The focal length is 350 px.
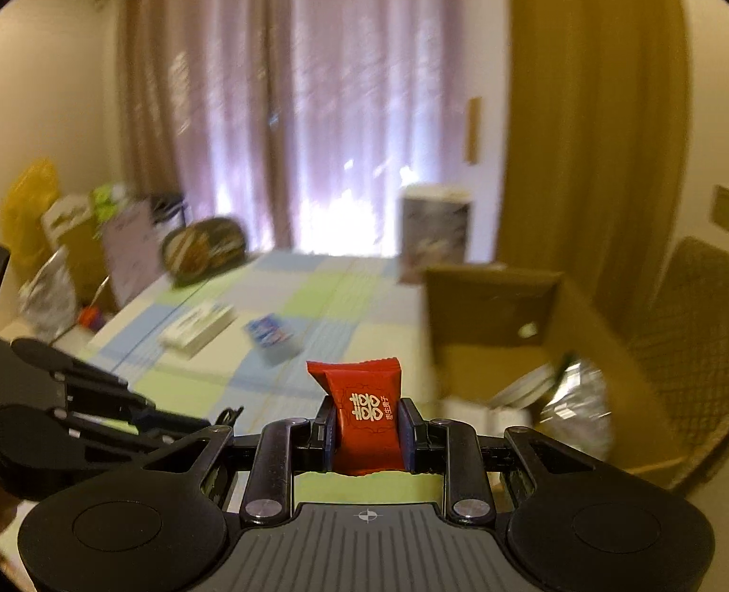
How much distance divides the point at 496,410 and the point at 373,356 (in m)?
0.200

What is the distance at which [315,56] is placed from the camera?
132.9 cm

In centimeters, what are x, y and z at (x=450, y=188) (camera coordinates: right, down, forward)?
(16.6, -20.9, 65.6)

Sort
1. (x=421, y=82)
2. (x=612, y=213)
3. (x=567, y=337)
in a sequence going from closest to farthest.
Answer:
(x=567, y=337)
(x=612, y=213)
(x=421, y=82)

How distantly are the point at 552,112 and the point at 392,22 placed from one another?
102.7 centimetres

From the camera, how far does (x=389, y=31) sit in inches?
48.37

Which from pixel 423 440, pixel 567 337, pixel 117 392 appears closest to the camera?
pixel 423 440

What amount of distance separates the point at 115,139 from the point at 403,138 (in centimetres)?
165.9

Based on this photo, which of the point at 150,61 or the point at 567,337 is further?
the point at 150,61

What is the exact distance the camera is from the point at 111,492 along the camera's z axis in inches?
1.92

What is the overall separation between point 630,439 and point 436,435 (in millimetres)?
302

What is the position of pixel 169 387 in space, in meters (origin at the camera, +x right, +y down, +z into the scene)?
(-0.283, 0.127, 0.447)

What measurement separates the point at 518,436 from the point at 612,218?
857 millimetres

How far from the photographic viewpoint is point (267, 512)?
0.054 m

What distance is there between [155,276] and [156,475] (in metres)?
1.675

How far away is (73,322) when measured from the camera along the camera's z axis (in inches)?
38.84

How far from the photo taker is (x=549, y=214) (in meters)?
0.721

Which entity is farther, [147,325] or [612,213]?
[612,213]

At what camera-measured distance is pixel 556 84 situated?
0.580 m

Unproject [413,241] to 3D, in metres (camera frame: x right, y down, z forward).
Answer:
(0.091, -0.103, 0.659)

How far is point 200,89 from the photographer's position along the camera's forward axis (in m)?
1.415

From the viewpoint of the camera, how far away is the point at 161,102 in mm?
1477

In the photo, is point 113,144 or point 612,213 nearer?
point 612,213
